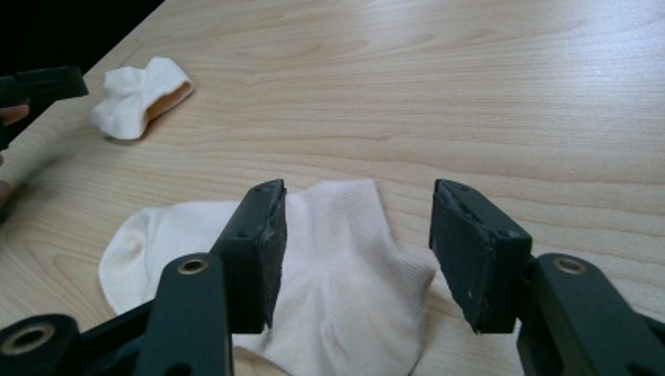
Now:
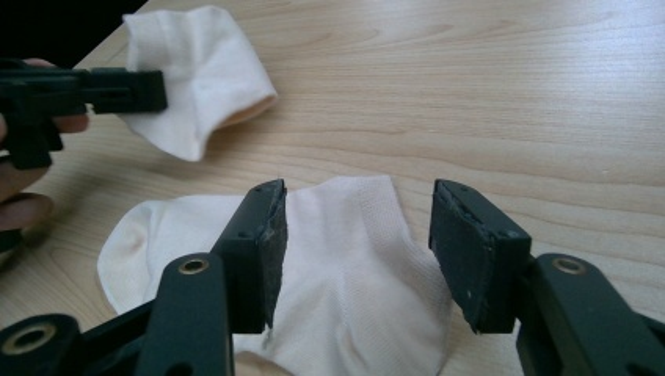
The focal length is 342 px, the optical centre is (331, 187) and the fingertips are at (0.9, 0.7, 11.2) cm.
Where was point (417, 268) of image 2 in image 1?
[395, 265]
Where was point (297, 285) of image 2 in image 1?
[285, 284]
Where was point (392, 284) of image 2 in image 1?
[374, 281]
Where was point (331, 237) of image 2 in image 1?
[318, 238]
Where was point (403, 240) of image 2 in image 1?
[384, 239]
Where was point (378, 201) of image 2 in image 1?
[362, 203]
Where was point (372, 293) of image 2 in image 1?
[355, 290]
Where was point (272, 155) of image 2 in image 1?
[264, 163]
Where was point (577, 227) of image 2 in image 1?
[547, 224]
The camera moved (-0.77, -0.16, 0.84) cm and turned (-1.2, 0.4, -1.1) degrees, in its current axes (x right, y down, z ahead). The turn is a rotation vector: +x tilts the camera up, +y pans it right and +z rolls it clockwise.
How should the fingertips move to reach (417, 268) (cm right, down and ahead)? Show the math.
In image 1: (395, 265)
Lens distortion: small
With the camera's turn undone = (395, 265) rotated by (1.2, -0.4, 1.1) degrees = (391, 259)
Disparity in x = 391 - 417 = -26 px
Pixels from centre = 391 - 331 = 60 px
Depth = (focal length × move right - pixels from centre × move ahead) / disparity = (342 × (-0.77) - 60 × 0.84) / (-26) = (-263.34 - 50.4) / (-26) = -313.74 / (-26) = 12.1 cm
Right of the camera = (x - centre x) × depth / focal length = (417 - 331) × 12.1 / 342 = 3.0 cm
Down from the camera = (y - centre y) × depth / focal length = (268 - 187) × 12.1 / 342 = 2.9 cm
Offset = (right, down, depth) - fingertips = (3.0, 2.9, 12.1) - (0.9, 0.7, 11.2) = (2.1, 2.2, 0.9) cm
Between the fingers? no
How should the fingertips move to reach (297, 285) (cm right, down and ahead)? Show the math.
In image 1: (285, 284)
Lens distortion: small
With the camera's turn undone = (285, 284) rotated by (1.2, -0.4, 1.1) degrees = (281, 275)
Disparity in x = 281 - 297 = -16 px
Pixels from centre = 281 - 331 = -50 px
Depth = (focal length × move right - pixels from centre × move ahead) / disparity = (342 × (-0.77) - (-50) × 0.84) / (-16) = (-263.34 - (-42)) / (-16) = -221.34 / (-16) = 13.8 cm
Right of the camera = (x - centre x) × depth / focal length = (297 - 331) × 13.8 / 342 = -1.4 cm
Down from the camera = (y - centre y) × depth / focal length = (285 - 187) × 13.8 / 342 = 4.0 cm
Offset = (right, down, depth) - fingertips = (-1.4, 4.0, 13.8) - (0.9, 0.7, 11.2) = (-2.3, 3.3, 2.6) cm
Between the fingers? no
